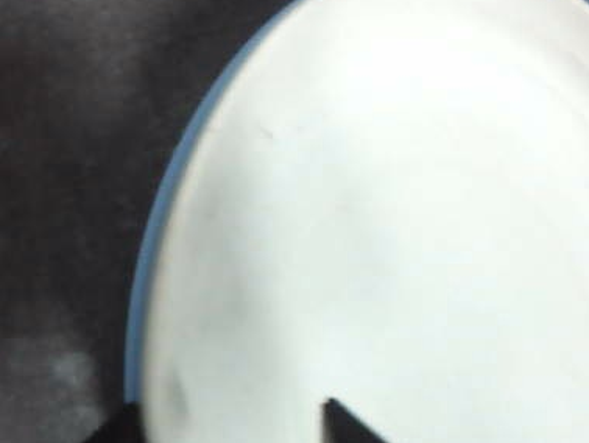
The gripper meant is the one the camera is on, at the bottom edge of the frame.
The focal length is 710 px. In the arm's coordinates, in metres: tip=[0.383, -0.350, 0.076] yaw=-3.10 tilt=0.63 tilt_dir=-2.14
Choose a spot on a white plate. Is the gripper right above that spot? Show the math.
White plate: at (438, 211)
Going straight down, the gripper lands at: (190, 412)
Error right in the image ≈ 0.072 m
Error up in the image ≈ 0.049 m
Image right, in the arm's axes = (cos(yaw), sin(yaw)) = (cos(-3.10), sin(-3.10)) = (-0.999, -0.042)
Image up, in the arm's axes = (-sin(yaw), cos(yaw)) = (0.042, -0.999)
Move = error right · image right + error up · image up = 0.072 · (-0.999, -0.042) + 0.049 · (0.042, -0.999) = (-0.070, -0.052) m
New position = tip + move = (0.383, -0.350) + (-0.070, -0.052) = (0.313, -0.402) m
Length of the move = √((-0.070)² + (-0.052)²) = 0.087 m
Lined up (within 0.02 m)? 0.087 ≥ 0.02, so no
